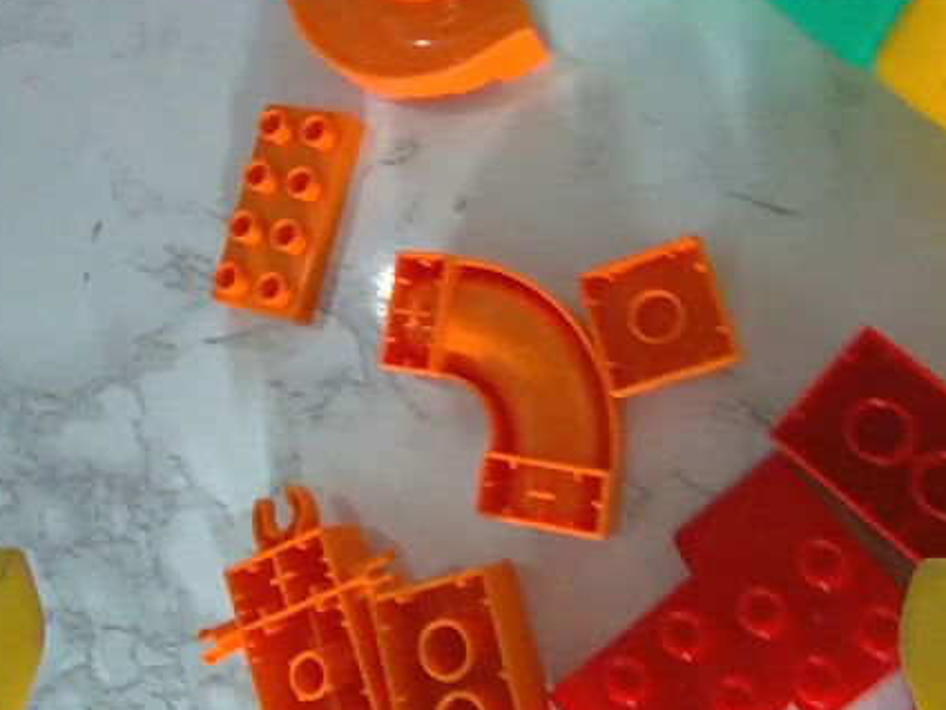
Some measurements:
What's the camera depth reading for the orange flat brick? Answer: Approximately 26.1 cm.
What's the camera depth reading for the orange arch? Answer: Approximately 25.4 cm.
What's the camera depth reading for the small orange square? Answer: Approximately 21.2 cm.
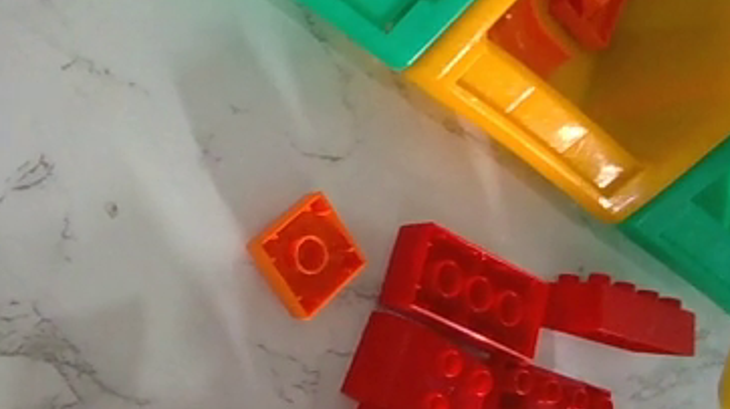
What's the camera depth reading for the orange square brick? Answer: Approximately 27.2 cm.
